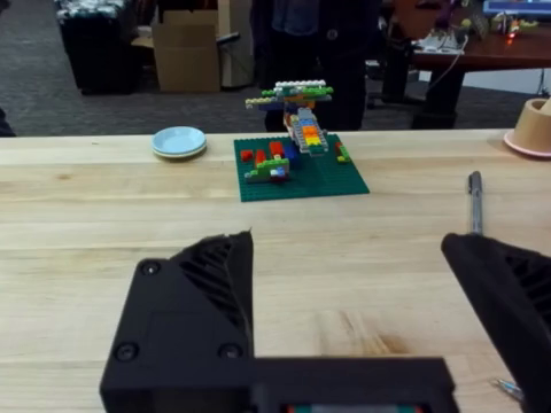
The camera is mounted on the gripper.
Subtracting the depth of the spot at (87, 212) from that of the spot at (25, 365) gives -166 millimeters.
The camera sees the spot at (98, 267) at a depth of 412 millimeters.
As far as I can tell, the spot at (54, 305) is 372 millimeters from the camera.
